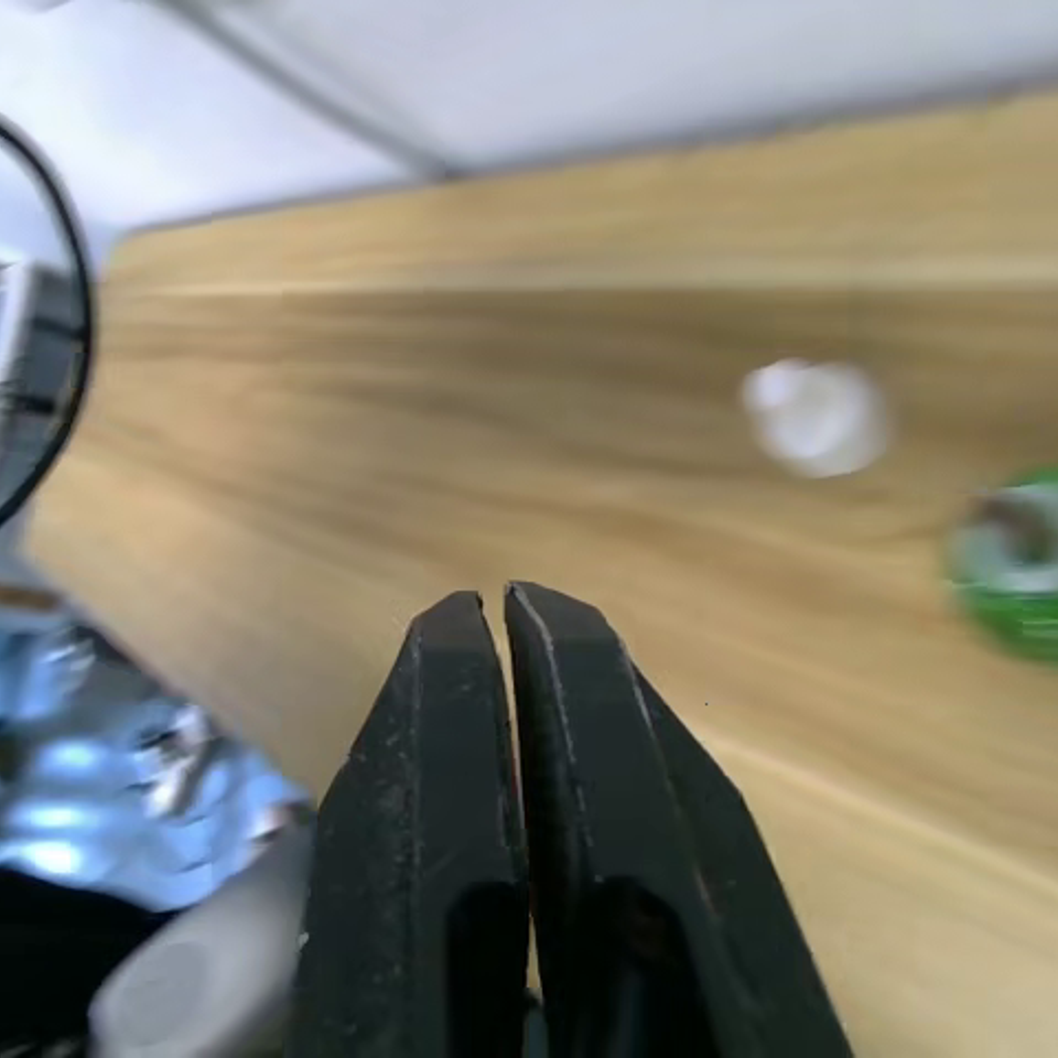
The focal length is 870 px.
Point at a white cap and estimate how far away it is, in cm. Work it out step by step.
Pixel: (816, 413)
Edges: (816, 364), (816, 474)
Size in the image = 474 − 364 = 110 px
Actual size ≈ 3.1 cm
Distance = focal length × actual size ÷ size in the image = 870 × 3.1 ÷ 110 = 24.5 cm
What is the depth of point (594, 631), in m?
0.081
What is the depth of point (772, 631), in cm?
23.8
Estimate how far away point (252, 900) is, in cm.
48.2
